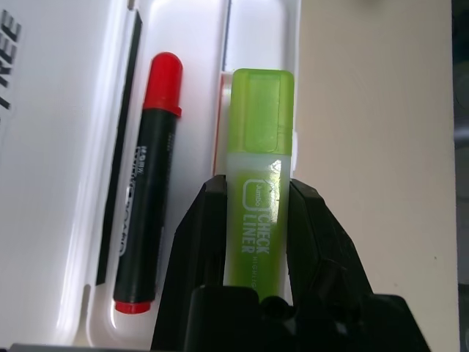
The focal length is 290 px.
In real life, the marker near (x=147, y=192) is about 12.4 cm long.
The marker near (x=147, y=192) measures 1.7 cm across.
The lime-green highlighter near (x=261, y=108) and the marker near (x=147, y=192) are 6.3 cm apart.
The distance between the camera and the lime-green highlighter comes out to 11.2 cm.
